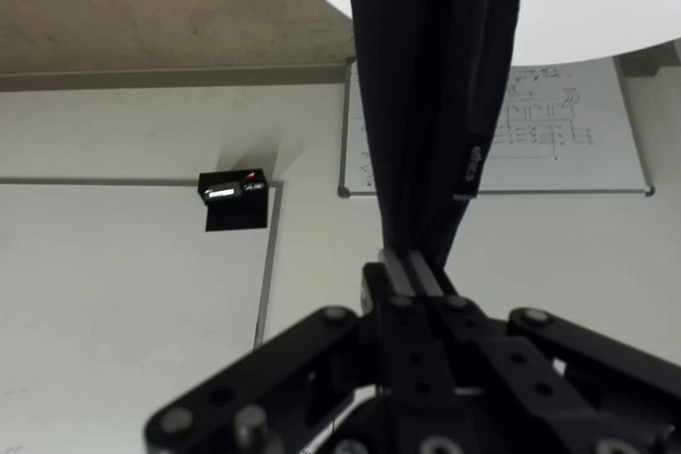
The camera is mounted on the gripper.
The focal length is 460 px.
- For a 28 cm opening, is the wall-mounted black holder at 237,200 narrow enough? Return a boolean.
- true
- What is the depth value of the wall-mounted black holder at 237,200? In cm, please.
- 144.3 cm
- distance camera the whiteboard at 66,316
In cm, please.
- 140.3 cm
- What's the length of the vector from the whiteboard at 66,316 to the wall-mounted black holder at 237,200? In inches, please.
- 24.5 in
